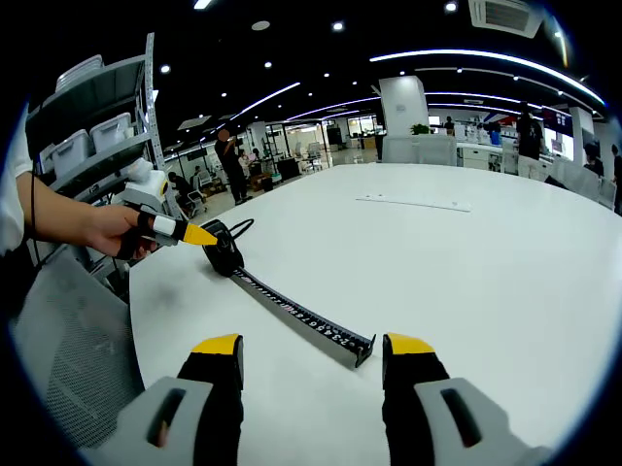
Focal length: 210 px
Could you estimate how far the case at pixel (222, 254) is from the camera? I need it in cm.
About 30.3 centimetres
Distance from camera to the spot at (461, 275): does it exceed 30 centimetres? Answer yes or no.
No
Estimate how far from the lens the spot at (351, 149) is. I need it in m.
About 5.256 metres
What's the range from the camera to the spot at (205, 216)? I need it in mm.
About 3487 millimetres
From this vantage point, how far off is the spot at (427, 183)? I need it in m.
About 0.563 metres
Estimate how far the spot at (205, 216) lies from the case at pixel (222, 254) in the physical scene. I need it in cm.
About 374.1 centimetres
